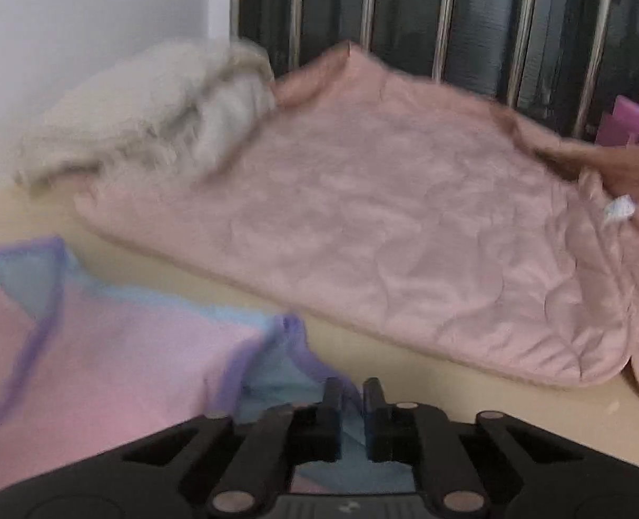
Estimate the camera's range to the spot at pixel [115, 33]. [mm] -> Roughly 544 millimetres.
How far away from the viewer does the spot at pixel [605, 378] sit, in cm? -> Roughly 16.5 centimetres.
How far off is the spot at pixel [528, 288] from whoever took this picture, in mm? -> Roughly 244 millimetres.
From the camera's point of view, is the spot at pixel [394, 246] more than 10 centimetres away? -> Yes.
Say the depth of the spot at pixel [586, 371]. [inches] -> Roughly 6.8 inches.
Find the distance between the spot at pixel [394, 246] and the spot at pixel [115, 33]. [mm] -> Roughly 636 millimetres.
